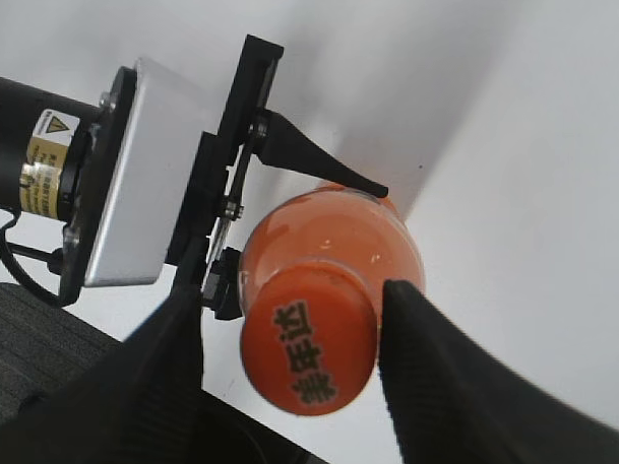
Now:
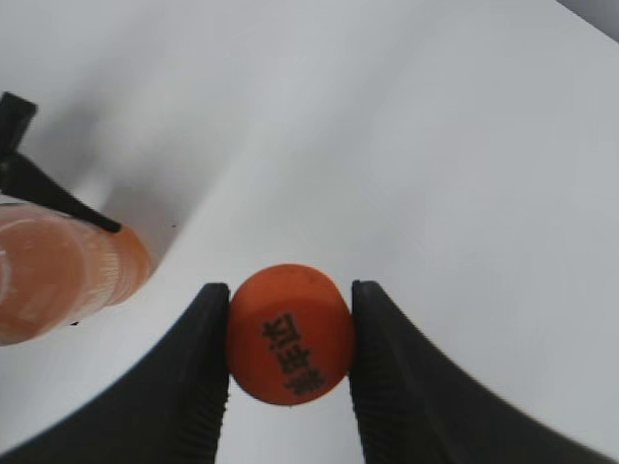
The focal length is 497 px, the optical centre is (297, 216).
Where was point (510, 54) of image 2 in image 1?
out of view
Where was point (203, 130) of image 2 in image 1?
[448, 48]
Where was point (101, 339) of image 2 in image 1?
hidden
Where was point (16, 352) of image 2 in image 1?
hidden
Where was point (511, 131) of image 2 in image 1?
out of view
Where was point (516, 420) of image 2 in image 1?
on the gripper
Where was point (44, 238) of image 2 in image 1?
[374, 230]
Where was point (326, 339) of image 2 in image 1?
moved
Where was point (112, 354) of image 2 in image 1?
hidden
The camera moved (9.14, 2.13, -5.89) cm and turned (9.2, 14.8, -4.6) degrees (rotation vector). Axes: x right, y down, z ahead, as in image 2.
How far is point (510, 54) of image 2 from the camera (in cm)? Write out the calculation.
Match in image 1: out of view, so can't triangulate
Depth ≈ 42.7 cm
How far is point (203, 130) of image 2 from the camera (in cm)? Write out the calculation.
Match in image 1: (448, 48)
Lens distortion: small
With the camera's turn undone = (448, 48) rotated by (-9.2, -14.8, 4.6) degrees = (321, 145)
Disparity in x = 321 - 203 = 118 px
Pixels from centre = 321 - 297 = 24 px
Depth = (focal length · move right - pixels from centre · move ahead) / disparity = (497 · 9.14 - 24 · (-5.89)) / 118 = (4542.58 - (-141.36)) / 118 = 4683.94 / 118 = 39.7 cm
